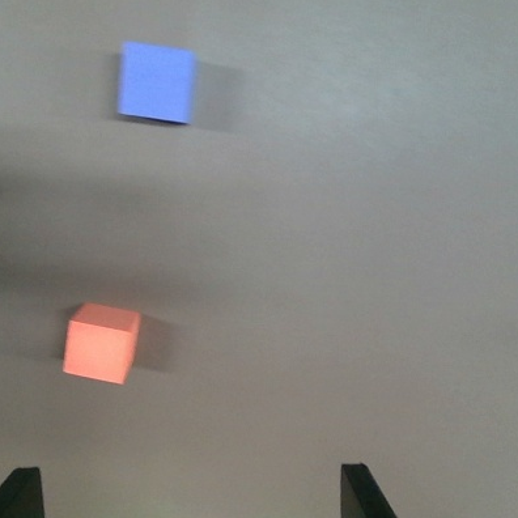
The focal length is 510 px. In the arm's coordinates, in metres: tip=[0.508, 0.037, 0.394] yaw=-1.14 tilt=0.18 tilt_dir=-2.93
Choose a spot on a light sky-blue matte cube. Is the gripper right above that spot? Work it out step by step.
Light sky-blue matte cube: pixel (157, 72)
Going straight down, the gripper lands at: (226, 238)
Error right in the picture ~ -0.055 m
Error up in the picture ~ 0.160 m
Picture right, in the arm's axes = (cos(yaw), sin(yaw)) = (cos(-1.14), sin(-1.14)) = (0.418, -0.909)
Picture up, in the arm's axes = (-sin(yaw), cos(yaw)) = (0.909, 0.418)
Move = error right * picture right + error up * picture up = -0.055 * (0.418, -0.909) + 0.160 * (0.909, 0.418) = (0.122, 0.117) m
New position = tip + move = (0.508, 0.037) + (0.122, 0.117) = (0.630, 0.154) m
Length of the move = sqrt(0.122**2 + 0.117**2) = 0.169 m
Lined up (within 0.02 m)? 0.169 >= 0.02, so no
